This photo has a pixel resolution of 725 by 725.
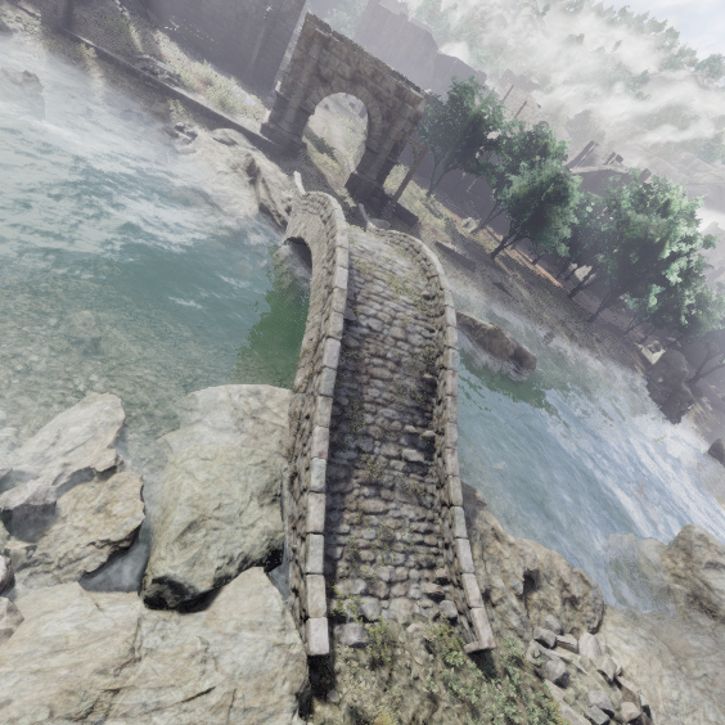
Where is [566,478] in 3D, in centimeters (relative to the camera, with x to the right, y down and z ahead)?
(998, 568, 2047)

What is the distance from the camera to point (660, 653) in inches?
439

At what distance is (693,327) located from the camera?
146 ft

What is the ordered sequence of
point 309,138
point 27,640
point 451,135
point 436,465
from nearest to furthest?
point 27,640
point 436,465
point 309,138
point 451,135

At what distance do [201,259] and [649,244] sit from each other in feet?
122

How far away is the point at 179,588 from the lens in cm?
653

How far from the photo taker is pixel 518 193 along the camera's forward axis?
29.8m

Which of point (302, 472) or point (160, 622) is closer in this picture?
point (160, 622)

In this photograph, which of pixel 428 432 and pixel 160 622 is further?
pixel 428 432

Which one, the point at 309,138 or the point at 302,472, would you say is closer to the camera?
the point at 302,472

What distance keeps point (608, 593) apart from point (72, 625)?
1754cm

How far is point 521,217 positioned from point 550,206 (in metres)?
2.23

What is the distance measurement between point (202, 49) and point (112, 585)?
104 feet

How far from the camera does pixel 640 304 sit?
44.0 metres

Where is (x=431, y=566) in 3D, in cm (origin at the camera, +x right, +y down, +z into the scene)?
(158, 469, 964)

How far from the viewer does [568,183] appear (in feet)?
96.2

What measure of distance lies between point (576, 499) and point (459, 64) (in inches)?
2981

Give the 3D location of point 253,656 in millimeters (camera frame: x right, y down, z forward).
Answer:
(-1632, 4394, 6241)

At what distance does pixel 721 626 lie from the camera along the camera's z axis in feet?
46.9

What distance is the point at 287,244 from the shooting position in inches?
697

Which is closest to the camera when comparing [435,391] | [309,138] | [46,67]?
[435,391]

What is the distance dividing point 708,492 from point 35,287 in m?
43.7

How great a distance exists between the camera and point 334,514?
9.01 m
